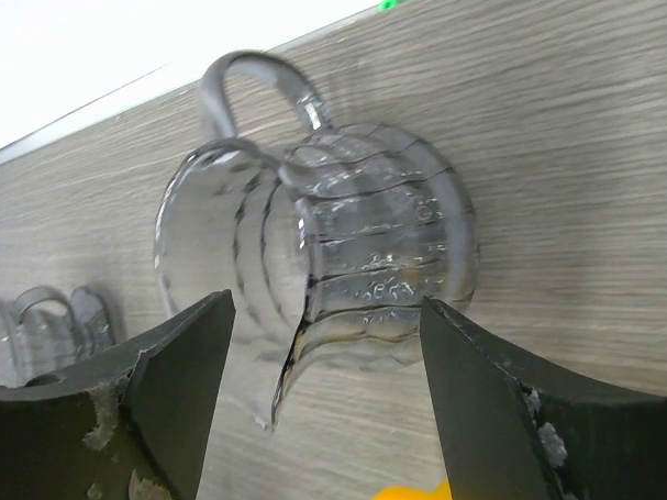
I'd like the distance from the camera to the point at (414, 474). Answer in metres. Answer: 0.204
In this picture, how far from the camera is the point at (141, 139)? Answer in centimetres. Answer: 33.3
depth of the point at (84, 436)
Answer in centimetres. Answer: 6.2
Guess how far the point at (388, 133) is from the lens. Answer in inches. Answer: 7.5
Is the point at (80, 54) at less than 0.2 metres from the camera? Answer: No
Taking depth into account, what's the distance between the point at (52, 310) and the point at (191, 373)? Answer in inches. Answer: 11.9
